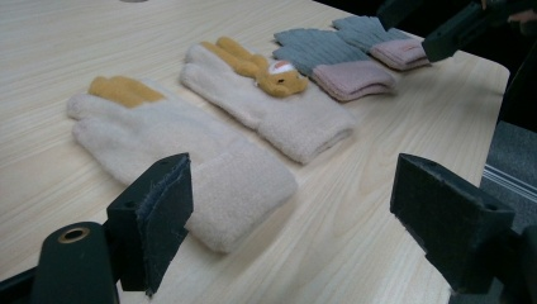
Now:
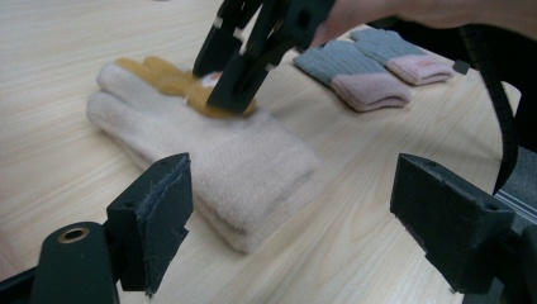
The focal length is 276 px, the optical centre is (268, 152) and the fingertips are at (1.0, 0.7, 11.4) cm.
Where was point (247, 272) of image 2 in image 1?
[225, 275]
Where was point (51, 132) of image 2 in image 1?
[18, 145]
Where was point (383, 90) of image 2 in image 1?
[365, 78]
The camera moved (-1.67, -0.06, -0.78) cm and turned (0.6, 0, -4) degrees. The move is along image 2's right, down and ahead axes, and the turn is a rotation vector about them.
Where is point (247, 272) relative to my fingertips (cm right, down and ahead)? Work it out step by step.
Match in image 1: (225, 275)
Lens distortion: small
Corrected for the turn = (225, 275) rotated by (-0.6, 0, 4) degrees = (216, 275)
Parallax in x = 216 - 247 = -31 px
Pixels from centre = 216 - 268 = -52 px
Depth = (focal length * move right - pixels from centre * move ahead) / parallax = (276 * (-1.67) - (-52) * (-0.78)) / (-31) = (-460.92 - 40.56) / (-31) = -501.48 / (-31) = 16.2 cm
Right of the camera = (x - centre x) * depth / focal length = (247 - 268) * 16.2 / 276 = -1.2 cm
Down from the camera = (y - centre y) * depth / focal length = (272 - 152) * 16.2 / 276 = 7.0 cm
Offset = (right, down, depth) - fingertips = (-1.2, 7.0, 16.2) - (1.0, 0.7, 11.4) = (-2.2, 6.3, 4.8) cm
Between the fingers? no
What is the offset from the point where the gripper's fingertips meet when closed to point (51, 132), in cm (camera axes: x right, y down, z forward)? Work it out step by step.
Match in image 1: (18, 145)
Lens distortion: small
Corrected for the turn = (18, 145) rotated by (-0.6, 0, 4) degrees = (19, 130)
Parallax in x = 19 - 51 = -32 px
Pixels from centre = 19 - 268 = -249 px
Depth = (focal length * move right - pixels from centre * move ahead) / parallax = (276 * (-1.67) - (-249) * (-0.78)) / (-32) = (-460.92 - 194.22) / (-32) = -655.14 / (-32) = 20.5 cm
Right of the camera ≈ -16.3 cm
Down from the camera ≈ -1.5 cm
Offset = (right, down, depth) - fingertips = (-16.3, -1.5, 20.5) - (1.0, 0.7, 11.4) = (-17.3, -2.2, 9.1) cm
Between the fingers? no
